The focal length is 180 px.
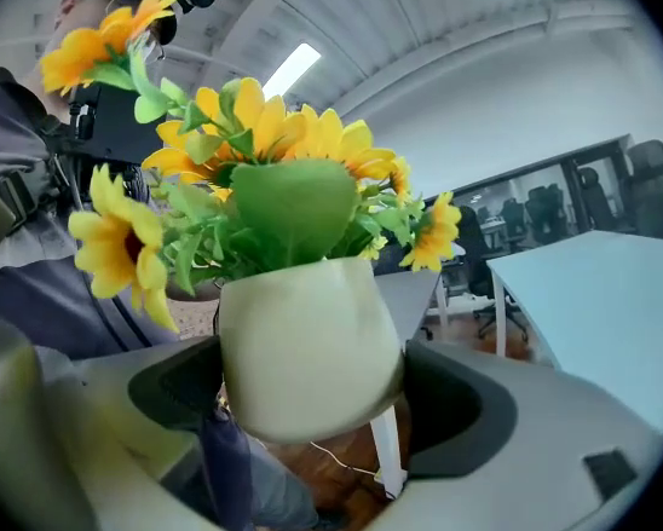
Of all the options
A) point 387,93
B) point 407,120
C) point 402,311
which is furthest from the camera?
point 407,120

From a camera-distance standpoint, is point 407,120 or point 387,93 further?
point 407,120

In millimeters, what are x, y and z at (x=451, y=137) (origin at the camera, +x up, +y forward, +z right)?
(1340, 1525, 1340)

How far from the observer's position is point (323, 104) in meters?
1.832

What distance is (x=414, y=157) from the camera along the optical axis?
1830 millimetres

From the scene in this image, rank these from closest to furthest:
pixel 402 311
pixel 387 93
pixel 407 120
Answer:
1. pixel 402 311
2. pixel 387 93
3. pixel 407 120

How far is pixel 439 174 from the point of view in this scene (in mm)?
1722

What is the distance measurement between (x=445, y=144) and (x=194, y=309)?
331.0 cm

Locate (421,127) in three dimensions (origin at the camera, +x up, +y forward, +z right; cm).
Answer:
(154.8, 166.8, 107.7)

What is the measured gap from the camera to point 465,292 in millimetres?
2190

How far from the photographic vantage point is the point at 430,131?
64.26 inches

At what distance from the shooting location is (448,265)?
2.199 metres

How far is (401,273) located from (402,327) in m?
0.866

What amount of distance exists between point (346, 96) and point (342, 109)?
0.463 ft

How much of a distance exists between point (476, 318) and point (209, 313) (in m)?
2.979

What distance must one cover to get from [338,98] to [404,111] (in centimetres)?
85.2

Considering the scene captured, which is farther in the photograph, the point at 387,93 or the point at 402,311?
the point at 387,93

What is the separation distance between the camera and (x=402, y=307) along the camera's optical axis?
798 millimetres

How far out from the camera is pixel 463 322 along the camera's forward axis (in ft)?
5.845

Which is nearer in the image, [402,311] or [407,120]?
[402,311]

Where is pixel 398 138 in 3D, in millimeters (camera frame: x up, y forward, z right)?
(1509, 1859, 846)

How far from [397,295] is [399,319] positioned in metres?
0.299

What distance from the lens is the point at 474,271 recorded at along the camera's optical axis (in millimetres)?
1431
